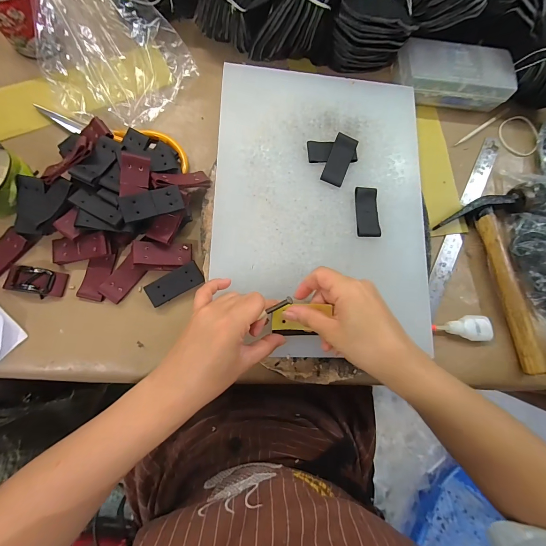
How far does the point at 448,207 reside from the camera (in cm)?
39.0

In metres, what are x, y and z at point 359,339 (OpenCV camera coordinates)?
(0.073, 0.056, 0.240)

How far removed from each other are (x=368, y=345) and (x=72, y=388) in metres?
0.754

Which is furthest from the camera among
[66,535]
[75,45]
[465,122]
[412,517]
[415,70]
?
[412,517]

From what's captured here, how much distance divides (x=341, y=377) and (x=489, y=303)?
0.735 feet

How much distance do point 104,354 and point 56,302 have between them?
0.078m

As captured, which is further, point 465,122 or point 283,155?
point 465,122

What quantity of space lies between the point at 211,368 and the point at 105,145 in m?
0.275

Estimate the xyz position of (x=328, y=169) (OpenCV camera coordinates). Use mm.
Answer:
(66, -122, 335)

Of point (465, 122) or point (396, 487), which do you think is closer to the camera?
point (465, 122)

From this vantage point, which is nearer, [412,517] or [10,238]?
[10,238]

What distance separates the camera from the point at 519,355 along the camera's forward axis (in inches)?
13.85

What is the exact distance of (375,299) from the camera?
25.0 centimetres

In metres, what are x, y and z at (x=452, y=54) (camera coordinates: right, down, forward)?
(0.234, -0.284, 0.369)

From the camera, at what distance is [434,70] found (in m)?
0.366

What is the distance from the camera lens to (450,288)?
374 mm

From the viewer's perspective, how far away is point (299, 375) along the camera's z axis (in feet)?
1.037

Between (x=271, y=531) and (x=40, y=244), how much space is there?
36.0 centimetres

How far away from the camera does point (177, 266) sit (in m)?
0.324

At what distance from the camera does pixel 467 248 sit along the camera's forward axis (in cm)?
38.6

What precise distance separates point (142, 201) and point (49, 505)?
10.36 inches

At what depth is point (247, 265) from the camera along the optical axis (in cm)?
31.1

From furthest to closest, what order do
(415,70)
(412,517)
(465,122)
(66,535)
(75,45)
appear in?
(412,517) → (465,122) → (415,70) → (75,45) → (66,535)
